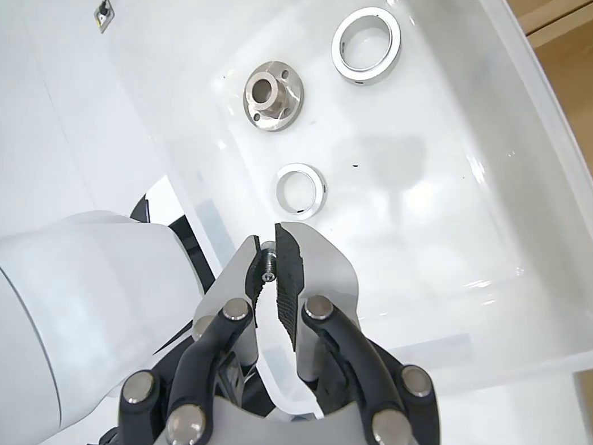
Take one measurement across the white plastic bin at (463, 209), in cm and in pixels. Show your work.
Real size ≈ 19.8 cm
Opposite edges: (197, 236), (542, 73)
Apparent size = √((542 - 197)² + (236 - 73)²) = 382 px
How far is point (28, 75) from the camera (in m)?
1.55
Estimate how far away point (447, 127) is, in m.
0.19
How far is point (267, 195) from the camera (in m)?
0.27
